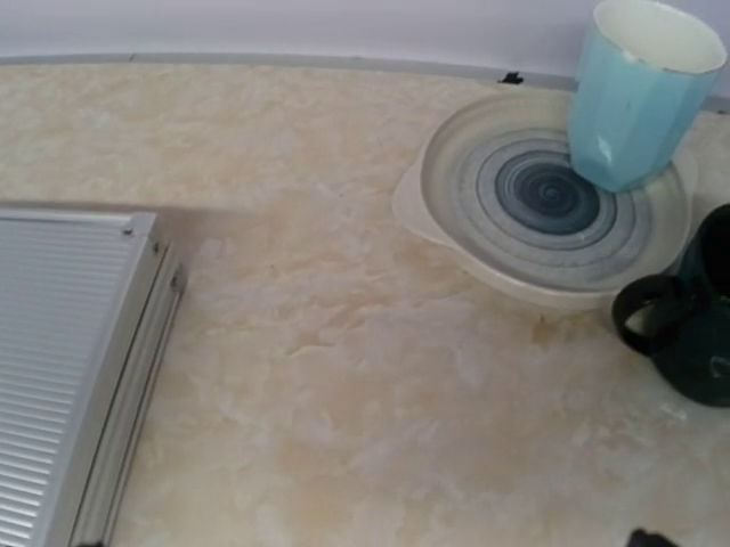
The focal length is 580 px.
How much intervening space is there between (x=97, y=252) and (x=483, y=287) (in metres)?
0.227

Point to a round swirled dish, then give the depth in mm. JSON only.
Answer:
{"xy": [536, 205], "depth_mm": 378}

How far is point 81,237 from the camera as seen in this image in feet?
1.015

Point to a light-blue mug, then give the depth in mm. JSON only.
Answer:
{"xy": [639, 92], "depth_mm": 301}

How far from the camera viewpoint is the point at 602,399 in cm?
31.0

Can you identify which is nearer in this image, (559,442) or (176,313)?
(559,442)

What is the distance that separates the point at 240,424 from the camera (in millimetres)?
311

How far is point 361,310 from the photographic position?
35.0 centimetres

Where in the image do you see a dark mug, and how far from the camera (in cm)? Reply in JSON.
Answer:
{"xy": [690, 331], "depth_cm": 27.1}

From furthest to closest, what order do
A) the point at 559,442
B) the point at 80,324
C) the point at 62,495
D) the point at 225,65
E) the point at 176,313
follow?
the point at 225,65
the point at 176,313
the point at 559,442
the point at 80,324
the point at 62,495

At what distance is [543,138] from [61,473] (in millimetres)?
374

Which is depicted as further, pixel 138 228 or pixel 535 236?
pixel 535 236

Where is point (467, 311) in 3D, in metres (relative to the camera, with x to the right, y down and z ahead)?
(0.065, 0.023, 0.347)

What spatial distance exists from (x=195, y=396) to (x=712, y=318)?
27.5cm

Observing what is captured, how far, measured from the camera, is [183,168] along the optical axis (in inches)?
16.79

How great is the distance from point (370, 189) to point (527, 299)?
13.7cm

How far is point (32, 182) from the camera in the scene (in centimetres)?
42.7

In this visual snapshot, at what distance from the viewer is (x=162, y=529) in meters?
0.278

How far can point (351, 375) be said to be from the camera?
326mm

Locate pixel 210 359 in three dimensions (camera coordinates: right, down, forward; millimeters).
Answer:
(-88, 50, 334)
